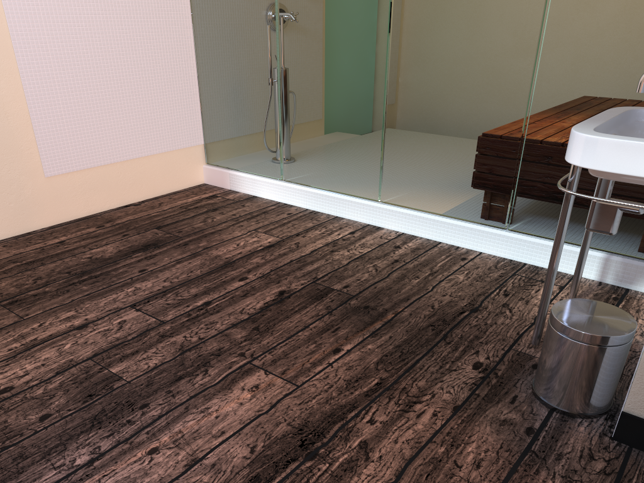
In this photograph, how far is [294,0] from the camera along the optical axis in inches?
112

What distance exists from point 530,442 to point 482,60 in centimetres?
161

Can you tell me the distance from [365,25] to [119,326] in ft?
5.80

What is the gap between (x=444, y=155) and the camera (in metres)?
2.62

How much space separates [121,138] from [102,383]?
72.8 inches

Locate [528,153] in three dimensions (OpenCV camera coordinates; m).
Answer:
(0.88, -0.47, 2.38)

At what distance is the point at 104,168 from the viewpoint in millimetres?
3117

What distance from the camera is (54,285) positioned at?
2.32m

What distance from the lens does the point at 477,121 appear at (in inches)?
97.1

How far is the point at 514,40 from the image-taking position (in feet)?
7.42

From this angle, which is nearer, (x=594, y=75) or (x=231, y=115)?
(x=594, y=75)

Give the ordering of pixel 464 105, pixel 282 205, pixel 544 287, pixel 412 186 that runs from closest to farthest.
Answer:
pixel 544 287 < pixel 464 105 < pixel 412 186 < pixel 282 205

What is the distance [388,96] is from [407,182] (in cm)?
43

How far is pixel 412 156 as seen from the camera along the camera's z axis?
2.73 metres

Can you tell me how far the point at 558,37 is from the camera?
85.0 inches

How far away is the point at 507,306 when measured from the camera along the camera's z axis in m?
2.16

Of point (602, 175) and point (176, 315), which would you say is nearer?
point (602, 175)

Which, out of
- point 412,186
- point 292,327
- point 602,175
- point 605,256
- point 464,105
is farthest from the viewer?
point 412,186

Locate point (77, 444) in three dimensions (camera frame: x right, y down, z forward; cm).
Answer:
(-65, 48, 148)

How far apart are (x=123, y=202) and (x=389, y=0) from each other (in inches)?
73.0

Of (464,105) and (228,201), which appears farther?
(228,201)

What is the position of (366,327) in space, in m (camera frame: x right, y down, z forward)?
(0.16, 0.23, 2.01)

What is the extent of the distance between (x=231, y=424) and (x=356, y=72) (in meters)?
1.89
